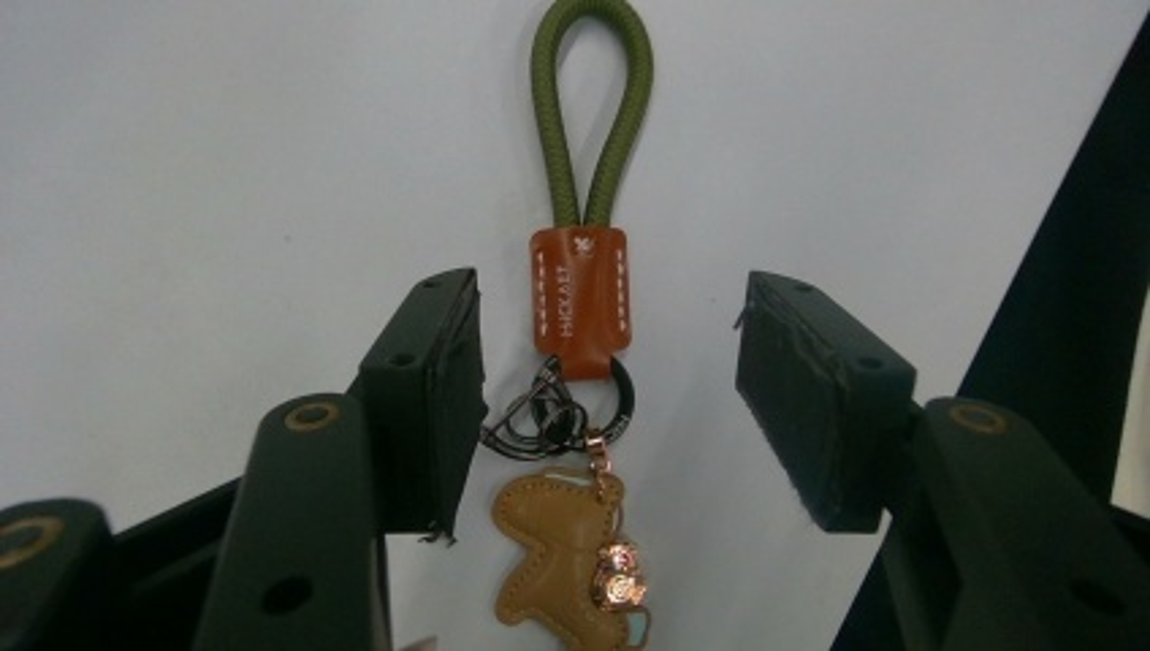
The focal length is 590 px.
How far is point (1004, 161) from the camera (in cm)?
17.9
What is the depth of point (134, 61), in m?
0.151
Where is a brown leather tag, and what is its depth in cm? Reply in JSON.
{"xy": [581, 297], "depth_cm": 15.2}
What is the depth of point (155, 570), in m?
0.067
